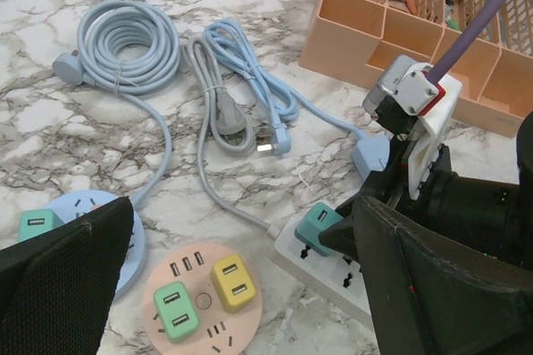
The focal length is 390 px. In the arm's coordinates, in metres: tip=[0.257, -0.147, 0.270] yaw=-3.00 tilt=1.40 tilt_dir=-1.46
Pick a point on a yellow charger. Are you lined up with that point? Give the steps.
Yellow charger: pixel (230, 276)
Going straight down, the gripper lands at: (203, 302)
Gap right in the picture ≈ 0.019 m
Gap up in the picture ≈ 0.012 m
Picture right, in the arm's axes = (cos(yaw), sin(yaw)) = (cos(-3.00), sin(-3.00)) = (-0.990, -0.141)
Picture up, in the arm's axes = (-sin(yaw), cos(yaw)) = (0.141, -0.990)
Move = gap right × picture right + gap up × picture up = 0.019 × (-0.990, -0.141) + 0.012 × (0.141, -0.990) = (-0.017, -0.015) m
Target = tip + move = (0.257, -0.147) + (-0.017, -0.015) = (0.240, -0.162) m
Distance to move = √((-0.017)² + (-0.015)²) = 0.023 m
Lined up (within 0.02 m)? 0.023 ≥ 0.02, so no
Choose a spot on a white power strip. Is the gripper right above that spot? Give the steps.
White power strip: pixel (329, 274)
Going straight down, the gripper lands at: (203, 302)
Gap right in the picture ≈ 0.123 m
Gap up in the picture ≈ 0.029 m
Picture right, in the arm's axes = (cos(yaw), sin(yaw)) = (cos(-3.00), sin(-3.00)) = (-0.990, -0.141)
Picture up, in the arm's axes = (-sin(yaw), cos(yaw)) = (0.141, -0.990)
Move = gap right × picture right + gap up × picture up = 0.123 × (-0.990, -0.141) + 0.029 × (0.141, -0.990) = (-0.118, -0.046) m
Target = tip + move = (0.257, -0.147) + (-0.118, -0.046) = (0.139, -0.193) m
Distance to move = √((-0.118)² + (-0.046)²) = 0.127 m
Lined up (within 0.02 m)? 0.127 ≥ 0.02, so no
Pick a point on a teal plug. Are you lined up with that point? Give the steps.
Teal plug: pixel (38, 220)
Going straight down, the gripper lands at: (203, 302)
Gap right in the picture ≈ -0.137 m
Gap up in the picture ≈ 0.051 m
Picture right, in the arm's axes = (cos(yaw), sin(yaw)) = (cos(-3.00), sin(-3.00)) = (-0.990, -0.141)
Picture up, in the arm's axes = (-sin(yaw), cos(yaw)) = (0.141, -0.990)
Move = gap right × picture right + gap up × picture up = -0.137 × (-0.990, -0.141) + 0.051 × (0.141, -0.990) = (0.143, -0.031) m
Target = tip + move = (0.257, -0.147) + (0.143, -0.031) = (0.400, -0.178) m
Distance to move = √(0.143² + (-0.031)²) = 0.146 m
Lined up (within 0.02 m)? 0.146 ≥ 0.02, so no
